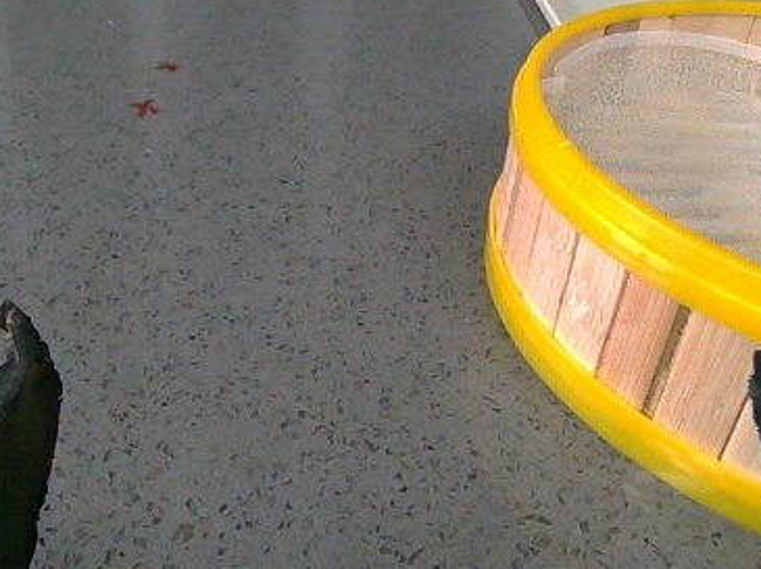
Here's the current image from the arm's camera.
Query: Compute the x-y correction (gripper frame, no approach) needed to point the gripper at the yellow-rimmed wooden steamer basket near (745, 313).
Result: Right: 8.4 centimeters; down: 4.7 centimeters
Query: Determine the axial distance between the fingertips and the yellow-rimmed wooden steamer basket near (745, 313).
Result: 6.8 centimeters
